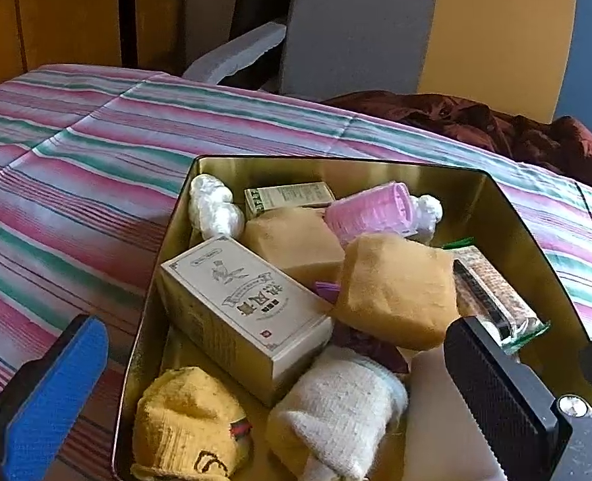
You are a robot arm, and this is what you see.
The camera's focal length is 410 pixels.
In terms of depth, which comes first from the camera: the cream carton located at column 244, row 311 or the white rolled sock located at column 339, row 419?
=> The white rolled sock
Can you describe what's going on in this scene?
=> A gold-coloured tray full of small household items sits on a striped cloth, with the dark jaws of a gripper reaching in at the lower edges. Behind it are a grey and yellow backdrop and a crumpled dark reddish-brown fabric.
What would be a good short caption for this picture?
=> Assorted items in a gold tray
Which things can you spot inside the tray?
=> Cartons, rolled socks, tan spongy blocks, a pink ribbed item, a packaged snack, crumpled plastic wads
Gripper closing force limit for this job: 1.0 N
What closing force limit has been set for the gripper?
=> The gripper's closing force limit is set to 1.0 N.
